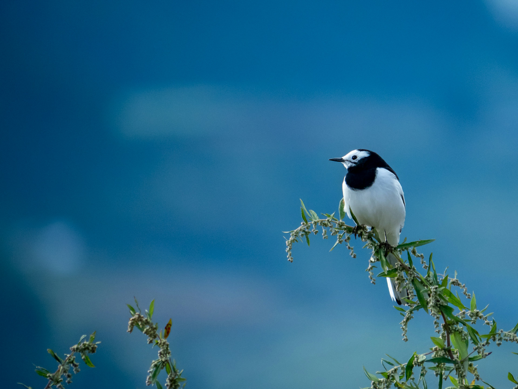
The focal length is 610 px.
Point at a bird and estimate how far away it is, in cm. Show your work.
Location: (376, 201)
Opposite edges: (357, 149), (407, 304)
Span in pixels = √((407 − 357)² + (304 − 149)²) = 163 px
Actual span ≈ 15.0 cm
Distance = focal length × actual span / span in pixels = 610 × 15.0 / 163 = 56.1 cm
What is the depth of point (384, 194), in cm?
55.4
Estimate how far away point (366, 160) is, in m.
0.586
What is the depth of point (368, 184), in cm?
56.1
